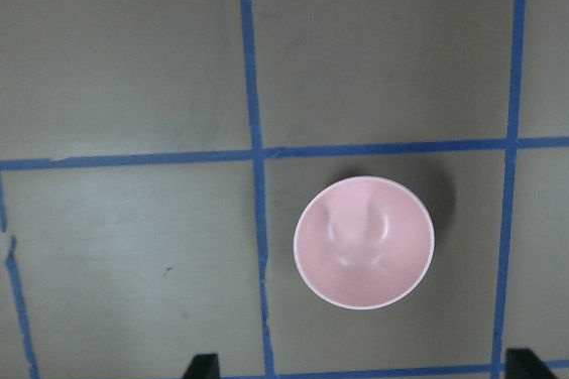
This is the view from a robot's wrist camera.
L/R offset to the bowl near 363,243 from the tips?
Right by 0.023 m.

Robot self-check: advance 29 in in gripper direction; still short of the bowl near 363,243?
No.

